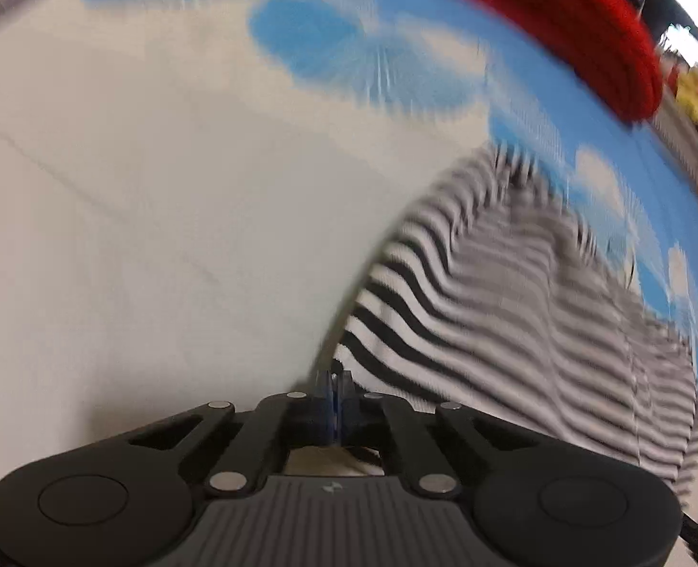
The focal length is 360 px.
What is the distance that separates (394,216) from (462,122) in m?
0.159

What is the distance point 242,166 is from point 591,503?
0.802 feet

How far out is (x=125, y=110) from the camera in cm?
20.6

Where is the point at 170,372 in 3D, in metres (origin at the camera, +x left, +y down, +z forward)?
(0.095, 0.047, 0.170)

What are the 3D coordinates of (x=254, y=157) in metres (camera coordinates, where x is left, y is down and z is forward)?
(0.064, -0.087, 0.229)

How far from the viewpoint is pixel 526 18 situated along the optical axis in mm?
518

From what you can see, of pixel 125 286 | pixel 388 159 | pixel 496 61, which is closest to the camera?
pixel 125 286

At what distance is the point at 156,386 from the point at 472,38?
57.8 centimetres

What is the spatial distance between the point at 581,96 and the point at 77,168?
813 millimetres

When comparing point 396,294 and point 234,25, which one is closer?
point 396,294

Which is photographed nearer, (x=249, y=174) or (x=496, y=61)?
(x=249, y=174)

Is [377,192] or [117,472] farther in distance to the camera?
[377,192]

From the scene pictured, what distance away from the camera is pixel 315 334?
8.08 inches

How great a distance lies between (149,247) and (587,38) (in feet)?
2.751

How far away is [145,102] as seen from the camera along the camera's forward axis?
0.701 ft

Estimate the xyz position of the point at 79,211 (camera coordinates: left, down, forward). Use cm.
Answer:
(16.9, -4.7, 17.4)

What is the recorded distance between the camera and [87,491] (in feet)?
0.147

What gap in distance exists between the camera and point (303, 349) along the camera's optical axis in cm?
20.0

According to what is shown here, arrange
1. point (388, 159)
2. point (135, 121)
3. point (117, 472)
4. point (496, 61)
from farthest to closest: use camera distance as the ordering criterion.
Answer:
point (496, 61)
point (388, 159)
point (135, 121)
point (117, 472)

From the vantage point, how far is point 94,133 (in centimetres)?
19.2

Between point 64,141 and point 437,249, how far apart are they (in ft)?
0.916

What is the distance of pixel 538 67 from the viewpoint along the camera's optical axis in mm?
490

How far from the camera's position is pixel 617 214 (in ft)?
1.354
